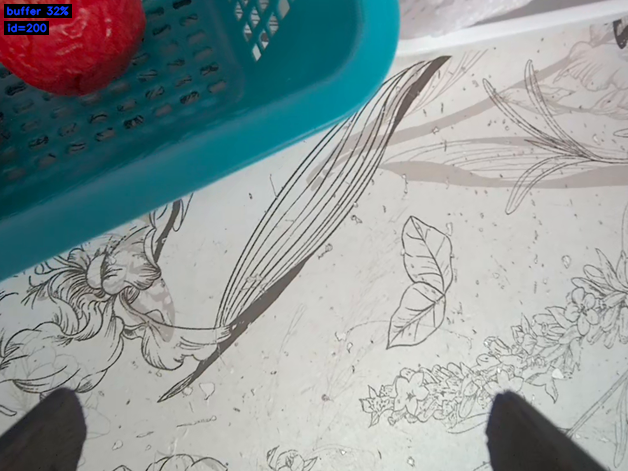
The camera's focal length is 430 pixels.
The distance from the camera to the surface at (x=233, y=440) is 22.5 cm.
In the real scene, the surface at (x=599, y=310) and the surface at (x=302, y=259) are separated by 17.1 cm, point to point.
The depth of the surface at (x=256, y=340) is 22.5 cm.
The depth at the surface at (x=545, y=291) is 25.3 cm.
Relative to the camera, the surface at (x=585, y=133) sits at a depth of 25.5 cm.
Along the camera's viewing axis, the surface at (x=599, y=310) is 25.9 cm out.
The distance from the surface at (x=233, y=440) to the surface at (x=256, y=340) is 4.6 cm.
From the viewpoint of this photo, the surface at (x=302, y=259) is 22.8 cm away.
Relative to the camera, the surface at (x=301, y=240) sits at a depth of 22.7 cm.
